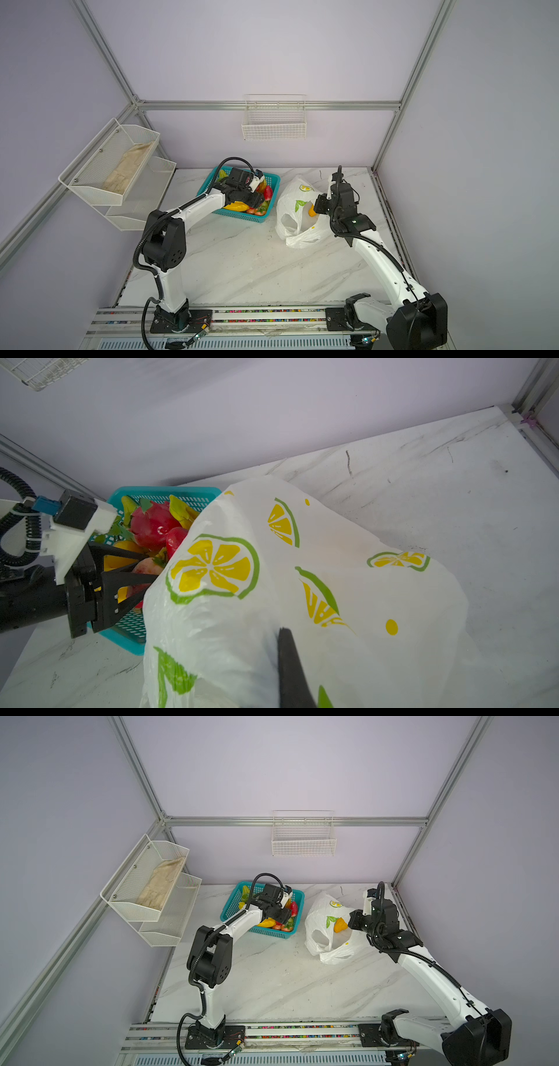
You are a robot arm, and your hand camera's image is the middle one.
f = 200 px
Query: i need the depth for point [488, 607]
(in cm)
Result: It's 24.5 cm away.
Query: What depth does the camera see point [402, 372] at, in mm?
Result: It's about 351 mm away.
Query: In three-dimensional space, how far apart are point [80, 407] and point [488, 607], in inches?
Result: roughly 32.0 in
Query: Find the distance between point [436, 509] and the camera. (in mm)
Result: It's roughly 319 mm from the lens.
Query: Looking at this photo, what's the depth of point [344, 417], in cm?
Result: 42.1 cm or so.
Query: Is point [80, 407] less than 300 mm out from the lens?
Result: No
